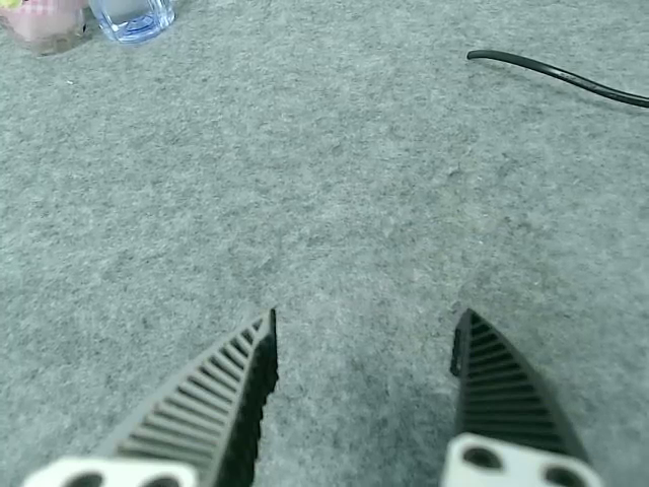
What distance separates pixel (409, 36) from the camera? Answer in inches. 13.2 inches
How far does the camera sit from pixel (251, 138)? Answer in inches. 11.2 inches
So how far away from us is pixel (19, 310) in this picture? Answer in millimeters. 227 millimeters
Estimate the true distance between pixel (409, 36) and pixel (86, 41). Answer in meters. 0.263 meters
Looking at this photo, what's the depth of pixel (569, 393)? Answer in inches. 7.0 inches
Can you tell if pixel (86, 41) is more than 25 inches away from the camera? no
